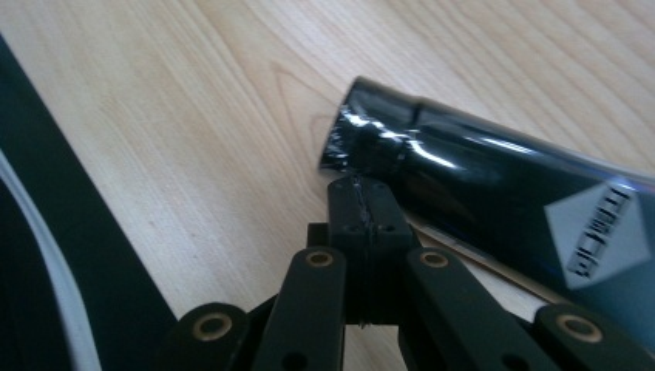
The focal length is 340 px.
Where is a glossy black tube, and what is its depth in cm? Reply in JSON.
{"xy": [547, 207], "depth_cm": 10.5}
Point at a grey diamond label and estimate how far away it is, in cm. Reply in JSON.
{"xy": [593, 218], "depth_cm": 10.3}
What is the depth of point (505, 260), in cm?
11.3
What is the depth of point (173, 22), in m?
0.16
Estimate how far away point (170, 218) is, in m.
0.15
